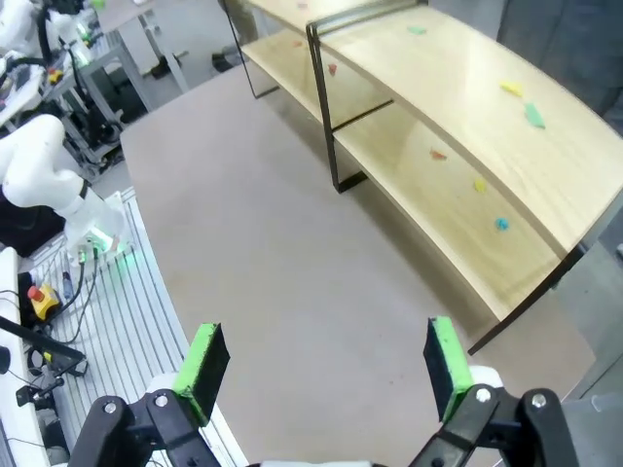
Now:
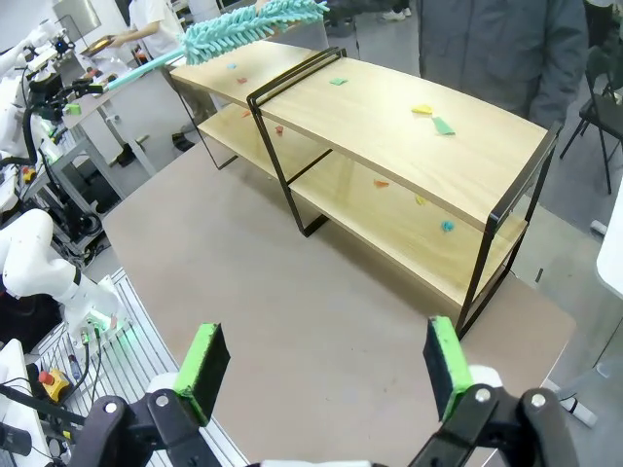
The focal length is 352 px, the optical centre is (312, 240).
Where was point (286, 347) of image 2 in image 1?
[294, 312]
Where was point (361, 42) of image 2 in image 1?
out of view
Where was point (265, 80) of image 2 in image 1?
[329, 10]
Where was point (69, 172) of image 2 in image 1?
[98, 78]
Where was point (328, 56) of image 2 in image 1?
[407, 1]
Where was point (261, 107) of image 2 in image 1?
[320, 38]
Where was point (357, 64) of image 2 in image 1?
[441, 17]
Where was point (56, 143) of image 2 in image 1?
[89, 47]
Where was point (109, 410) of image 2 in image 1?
on the gripper
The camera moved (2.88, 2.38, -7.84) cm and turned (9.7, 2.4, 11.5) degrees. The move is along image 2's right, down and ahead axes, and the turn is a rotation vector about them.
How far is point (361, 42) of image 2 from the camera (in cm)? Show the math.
Same point in image 1: out of view, so can't triangulate
Depth by eye: about 320.4 cm
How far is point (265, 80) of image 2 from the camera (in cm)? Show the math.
Same point in image 1: (329, 10)
Lens distortion: too large to triangulate
Depth by eye: about 59.2 cm
